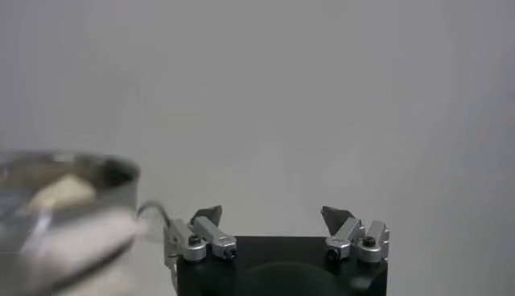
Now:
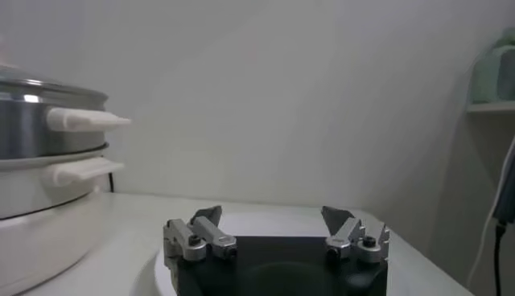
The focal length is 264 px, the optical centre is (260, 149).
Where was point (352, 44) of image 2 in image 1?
[501, 82]
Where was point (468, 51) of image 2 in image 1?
out of view
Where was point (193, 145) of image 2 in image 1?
[256, 209]
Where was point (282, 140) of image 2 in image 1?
[373, 216]
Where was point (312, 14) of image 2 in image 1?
[431, 41]
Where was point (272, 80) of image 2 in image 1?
[363, 134]
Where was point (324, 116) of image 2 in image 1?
[444, 189]
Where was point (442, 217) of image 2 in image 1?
out of view
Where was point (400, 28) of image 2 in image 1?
out of view
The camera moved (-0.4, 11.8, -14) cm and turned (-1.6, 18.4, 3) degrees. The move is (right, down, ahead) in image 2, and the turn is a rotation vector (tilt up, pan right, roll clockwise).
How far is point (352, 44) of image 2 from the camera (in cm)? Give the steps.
Same point in image 1: (501, 82)
Lens distortion: small
Corrected for the turn = (501, 82) rotated by (1.6, -18.4, -3) degrees = (376, 79)
Parallax in y = 79 - 44 = 35 px
Pixels from centre = 79 - 149 = -70 px
Depth = (focal length * move down - pixels from centre * move ahead) / parallax = (264 * 11.8 - (-70) * (-14)) / 35 = (3115.2 - 980) / 35 = 2135.2 / 35 = 61.0 cm
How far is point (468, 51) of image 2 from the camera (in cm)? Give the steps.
Same point in image 1: out of view, so can't triangulate
Depth by eye ~ 61.6 cm
